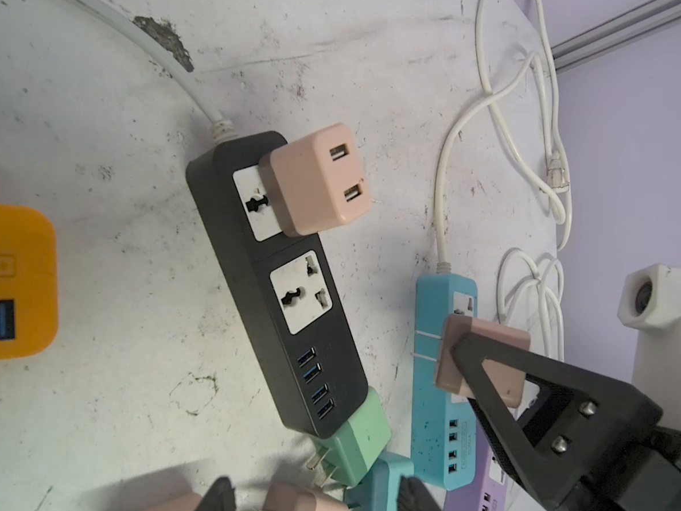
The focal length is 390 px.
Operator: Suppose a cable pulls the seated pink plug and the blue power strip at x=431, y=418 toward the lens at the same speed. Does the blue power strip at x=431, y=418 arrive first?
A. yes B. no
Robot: B
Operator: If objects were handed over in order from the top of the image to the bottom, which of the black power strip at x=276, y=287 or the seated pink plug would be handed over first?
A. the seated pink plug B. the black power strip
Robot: A
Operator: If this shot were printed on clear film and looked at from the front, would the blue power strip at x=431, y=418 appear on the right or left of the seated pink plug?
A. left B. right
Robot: B
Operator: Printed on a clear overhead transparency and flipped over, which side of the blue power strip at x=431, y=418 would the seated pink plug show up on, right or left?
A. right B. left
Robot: A
